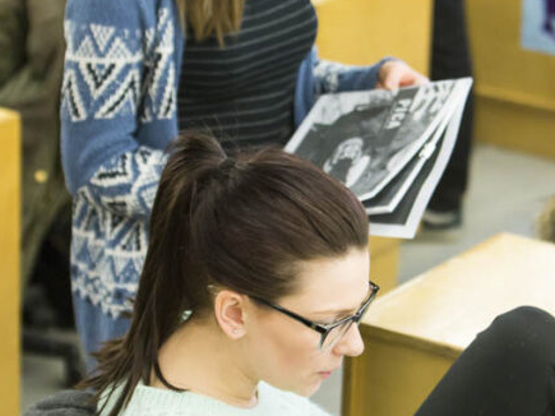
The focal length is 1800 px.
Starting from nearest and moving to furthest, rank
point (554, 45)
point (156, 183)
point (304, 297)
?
point (304, 297) < point (156, 183) < point (554, 45)

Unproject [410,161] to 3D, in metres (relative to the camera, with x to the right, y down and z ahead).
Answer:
(0.17, -0.06, 2.37)

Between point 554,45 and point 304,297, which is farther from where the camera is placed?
point 554,45

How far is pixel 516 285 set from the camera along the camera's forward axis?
8.92ft

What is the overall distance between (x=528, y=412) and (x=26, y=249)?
1.53 meters

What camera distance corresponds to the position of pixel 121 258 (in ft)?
8.08

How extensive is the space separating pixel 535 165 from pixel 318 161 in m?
2.64

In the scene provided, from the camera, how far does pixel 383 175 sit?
7.75ft

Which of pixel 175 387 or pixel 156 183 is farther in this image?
pixel 156 183

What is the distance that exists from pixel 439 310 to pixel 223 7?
568 mm

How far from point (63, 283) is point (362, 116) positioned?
1408 millimetres

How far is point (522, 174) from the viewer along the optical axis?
16.1 feet

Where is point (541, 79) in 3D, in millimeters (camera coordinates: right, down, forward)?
(733, -356, 4978)

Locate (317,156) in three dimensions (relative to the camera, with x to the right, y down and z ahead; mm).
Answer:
(54, -71, 2462)

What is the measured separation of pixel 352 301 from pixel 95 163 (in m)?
0.68

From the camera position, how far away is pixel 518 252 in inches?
112

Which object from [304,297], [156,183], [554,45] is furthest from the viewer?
[554,45]

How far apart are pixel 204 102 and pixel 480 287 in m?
0.53

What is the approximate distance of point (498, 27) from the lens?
5000 mm

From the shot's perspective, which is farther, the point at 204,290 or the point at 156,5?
the point at 156,5

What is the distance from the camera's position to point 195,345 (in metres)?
1.84

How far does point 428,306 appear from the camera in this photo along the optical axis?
2642 millimetres

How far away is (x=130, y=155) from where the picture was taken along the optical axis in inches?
93.3
